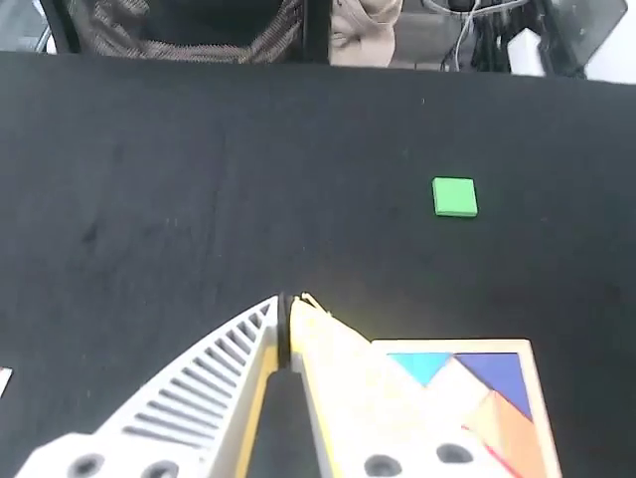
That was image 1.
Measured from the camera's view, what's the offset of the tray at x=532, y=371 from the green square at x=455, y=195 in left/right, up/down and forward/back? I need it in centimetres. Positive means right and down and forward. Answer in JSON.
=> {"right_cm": 3.7, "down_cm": 14.1, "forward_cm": -6.5}
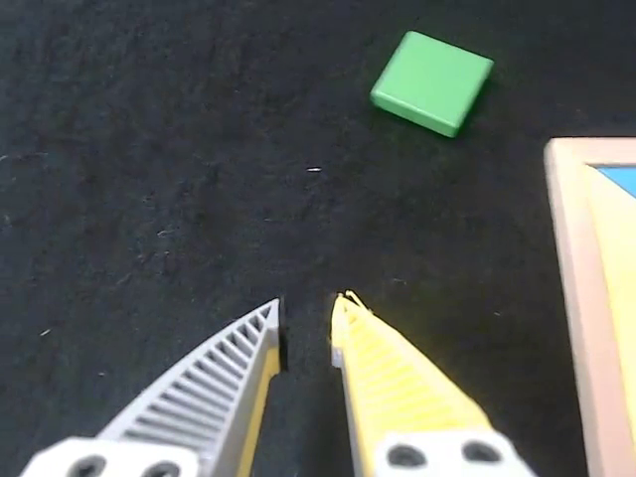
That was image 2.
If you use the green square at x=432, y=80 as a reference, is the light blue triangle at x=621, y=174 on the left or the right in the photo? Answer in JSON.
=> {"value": "right"}
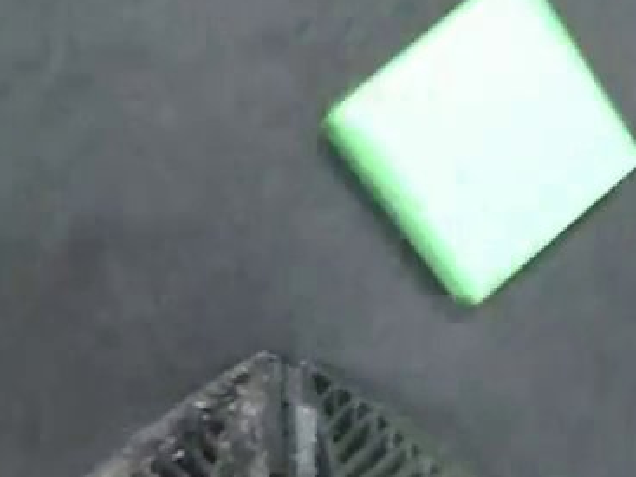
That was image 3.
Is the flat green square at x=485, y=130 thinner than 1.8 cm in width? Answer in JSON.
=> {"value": false}
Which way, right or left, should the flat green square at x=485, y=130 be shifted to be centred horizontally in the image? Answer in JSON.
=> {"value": "left"}
